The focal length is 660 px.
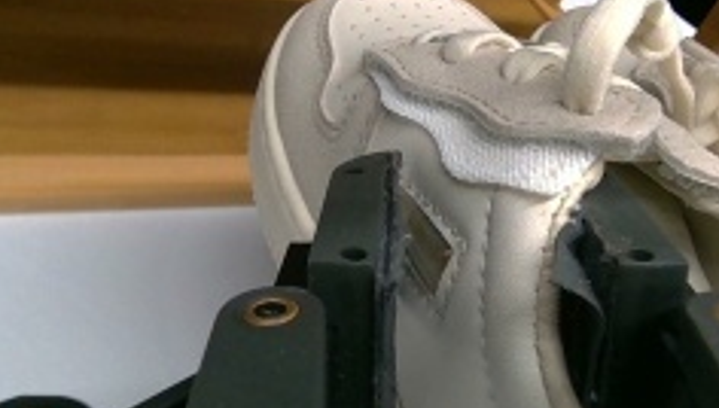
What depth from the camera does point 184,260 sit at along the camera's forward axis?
24.2 cm

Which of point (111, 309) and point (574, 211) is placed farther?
point (111, 309)

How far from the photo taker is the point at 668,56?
0.118 m

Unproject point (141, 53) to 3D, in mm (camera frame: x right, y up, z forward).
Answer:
(-99, 69, 309)

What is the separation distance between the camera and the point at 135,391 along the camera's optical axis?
205mm

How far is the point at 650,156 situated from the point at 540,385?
0.124 ft

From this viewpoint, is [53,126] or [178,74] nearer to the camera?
[53,126]

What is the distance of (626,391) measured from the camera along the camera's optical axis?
7.5cm

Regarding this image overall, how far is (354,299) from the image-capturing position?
76 millimetres

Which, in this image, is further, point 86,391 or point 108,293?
point 108,293

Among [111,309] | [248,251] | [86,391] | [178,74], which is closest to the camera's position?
[86,391]

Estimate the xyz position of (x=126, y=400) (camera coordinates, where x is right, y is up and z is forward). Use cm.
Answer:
(-6.8, -5.8, 20.2)

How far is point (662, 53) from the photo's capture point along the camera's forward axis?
4.62 inches

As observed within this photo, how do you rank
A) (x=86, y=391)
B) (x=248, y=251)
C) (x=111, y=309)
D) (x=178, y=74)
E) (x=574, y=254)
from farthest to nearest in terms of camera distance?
1. (x=178, y=74)
2. (x=248, y=251)
3. (x=111, y=309)
4. (x=86, y=391)
5. (x=574, y=254)

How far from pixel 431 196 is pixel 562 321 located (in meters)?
0.027

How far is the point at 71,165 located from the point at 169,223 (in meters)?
0.040

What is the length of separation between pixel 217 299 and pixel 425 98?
149 mm

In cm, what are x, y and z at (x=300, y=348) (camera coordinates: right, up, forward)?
(-0.6, -1.4, 6.6)

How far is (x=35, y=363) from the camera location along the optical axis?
203 millimetres

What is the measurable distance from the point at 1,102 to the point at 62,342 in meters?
0.110

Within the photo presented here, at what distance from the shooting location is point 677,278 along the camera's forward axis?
7.1 centimetres

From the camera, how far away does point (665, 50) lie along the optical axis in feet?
0.385

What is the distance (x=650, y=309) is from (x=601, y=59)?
0.136 feet
